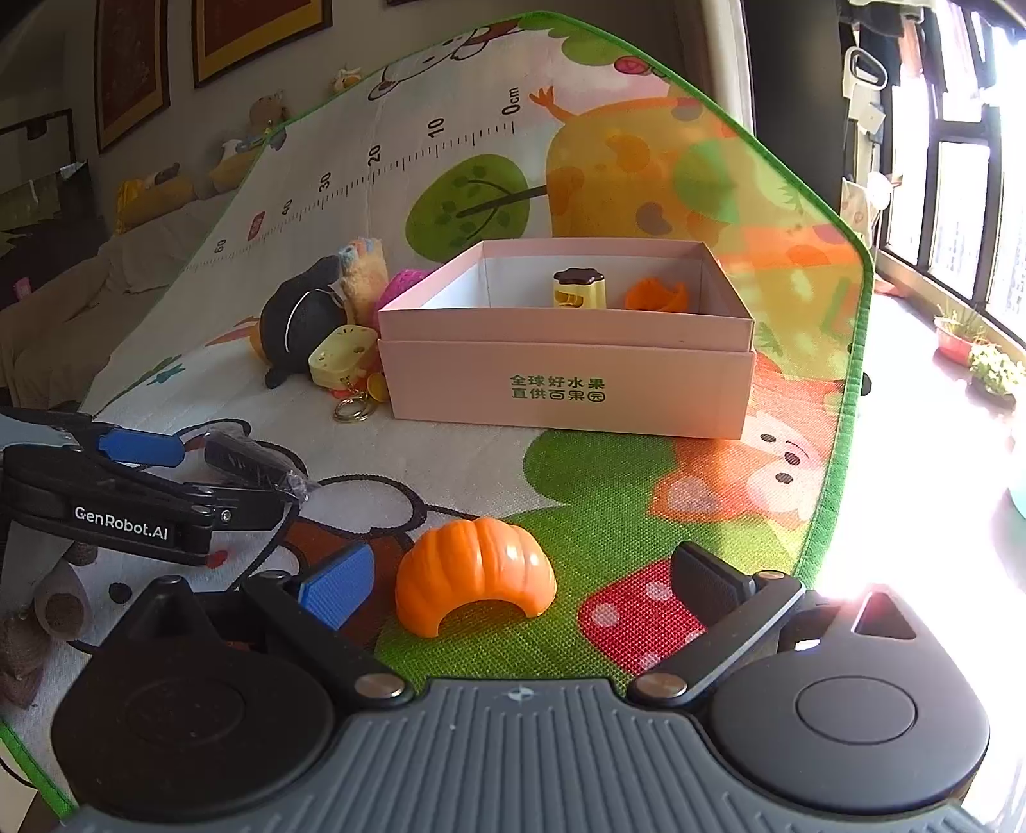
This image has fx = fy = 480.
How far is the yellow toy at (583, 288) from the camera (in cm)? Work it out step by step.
Actual size ≈ 4.0 cm
Endpoints: (553, 288), (605, 288)
Apparent size = 605 - 553 = 52 px
Depth = focal length × actual size / apparent size = 480 × 4.0 / 52 = 36.9 cm
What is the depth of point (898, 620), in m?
0.062
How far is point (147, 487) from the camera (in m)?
0.127
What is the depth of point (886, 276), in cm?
235.9
